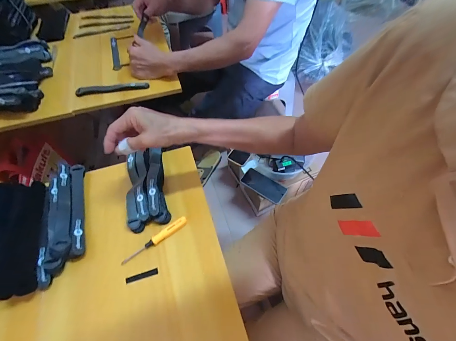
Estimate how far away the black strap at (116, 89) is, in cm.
63.4
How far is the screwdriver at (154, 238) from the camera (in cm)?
40.5
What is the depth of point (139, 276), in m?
0.383
